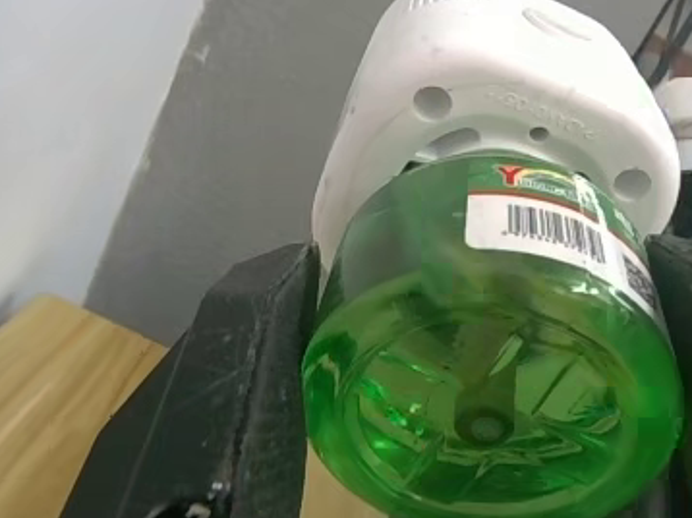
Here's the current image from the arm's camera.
the bottle near (x=490, y=364) vs the spot at (x=144, y=230) nearer camera: bottle near (x=490, y=364)
the spot at (x=389, y=459) observed depth (centimetres): 9.1
line length the bottle near (x=490, y=364) to the spot at (x=358, y=261) (centimetres): 1.9
proximity winner the spot at (x=519, y=219) vs the spot at (x=8, y=203): spot at (x=519, y=219)
depth at the spot at (x=358, y=261) (centimetres): 8.8
depth of the spot at (x=76, y=418) (centimetres): 50.2
the spot at (x=561, y=163) depth estimate (centimetres): 10.4
